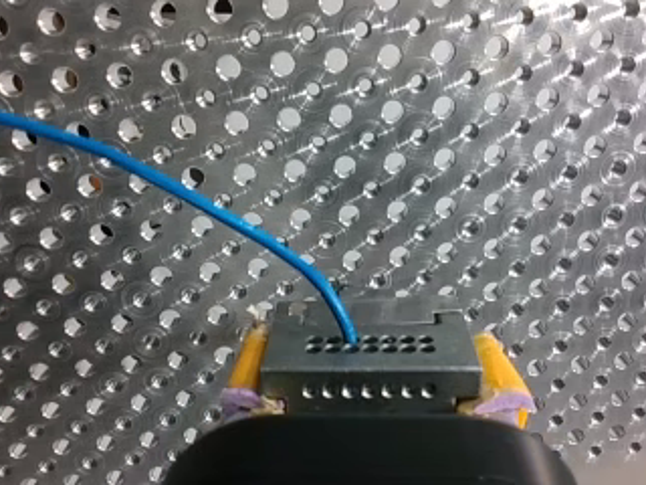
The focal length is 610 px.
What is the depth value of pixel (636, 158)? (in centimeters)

24.1 cm

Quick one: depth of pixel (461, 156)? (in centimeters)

24.1 cm

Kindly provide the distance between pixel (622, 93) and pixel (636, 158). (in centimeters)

2.7 cm

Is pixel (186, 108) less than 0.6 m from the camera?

yep

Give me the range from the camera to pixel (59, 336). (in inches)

10.6 in

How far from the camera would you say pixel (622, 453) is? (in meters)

0.290 m

